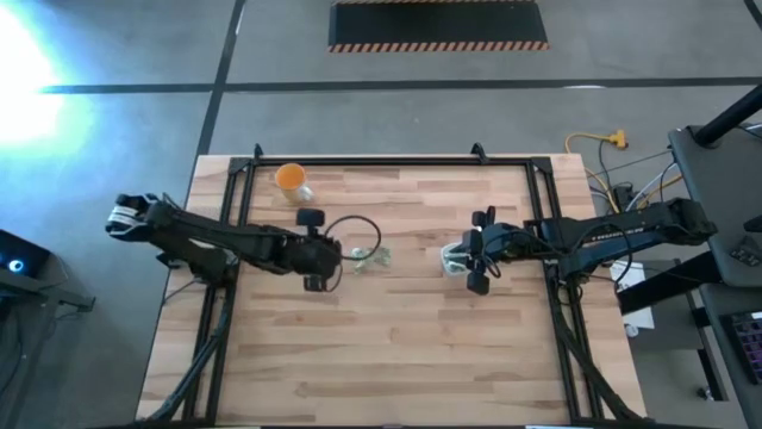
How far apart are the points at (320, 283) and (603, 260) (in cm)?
63.8
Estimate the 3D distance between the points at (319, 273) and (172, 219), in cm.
27.4
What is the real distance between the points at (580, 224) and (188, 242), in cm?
81.6
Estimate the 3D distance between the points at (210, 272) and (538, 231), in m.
0.732
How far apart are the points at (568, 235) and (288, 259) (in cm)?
53.8
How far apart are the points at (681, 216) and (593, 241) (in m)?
0.166
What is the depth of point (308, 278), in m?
0.855
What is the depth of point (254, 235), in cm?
69.5
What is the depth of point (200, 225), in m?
0.674
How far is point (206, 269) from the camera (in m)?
0.887
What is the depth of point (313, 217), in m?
0.835
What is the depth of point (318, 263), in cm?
70.7
